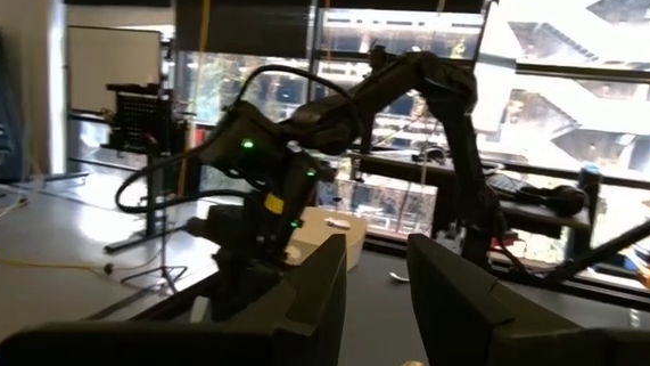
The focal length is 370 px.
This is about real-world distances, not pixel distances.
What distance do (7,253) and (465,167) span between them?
3.023 metres

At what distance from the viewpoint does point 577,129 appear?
296.2 cm

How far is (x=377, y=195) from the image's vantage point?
310.5 cm

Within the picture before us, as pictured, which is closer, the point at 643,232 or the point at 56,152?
the point at 643,232

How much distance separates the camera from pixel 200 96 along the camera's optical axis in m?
3.767

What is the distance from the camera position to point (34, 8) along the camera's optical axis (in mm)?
3837

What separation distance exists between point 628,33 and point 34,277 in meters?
4.479

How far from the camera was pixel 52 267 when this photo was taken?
7.793ft

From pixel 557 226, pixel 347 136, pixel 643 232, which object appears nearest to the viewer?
pixel 347 136

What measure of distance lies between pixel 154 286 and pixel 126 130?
3.307 feet

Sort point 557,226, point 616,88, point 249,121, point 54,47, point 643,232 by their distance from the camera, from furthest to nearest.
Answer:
1. point 54,47
2. point 616,88
3. point 557,226
4. point 643,232
5. point 249,121

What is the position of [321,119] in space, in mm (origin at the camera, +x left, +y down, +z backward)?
(3, -71, -414)

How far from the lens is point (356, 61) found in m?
3.313

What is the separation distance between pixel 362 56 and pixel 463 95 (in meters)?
2.934

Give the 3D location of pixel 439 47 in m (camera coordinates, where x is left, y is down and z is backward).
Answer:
(-1.013, -1.192, -3.193)

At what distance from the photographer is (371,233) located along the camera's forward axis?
82.9cm

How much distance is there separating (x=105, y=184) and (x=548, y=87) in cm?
431.3

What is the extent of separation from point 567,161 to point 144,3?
168.29 inches

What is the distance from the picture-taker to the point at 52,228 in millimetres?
2977

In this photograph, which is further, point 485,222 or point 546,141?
point 546,141

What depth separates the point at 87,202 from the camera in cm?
370.7

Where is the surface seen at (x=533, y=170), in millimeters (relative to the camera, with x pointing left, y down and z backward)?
(-1811, -109, -3111)

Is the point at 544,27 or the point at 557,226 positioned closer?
the point at 557,226
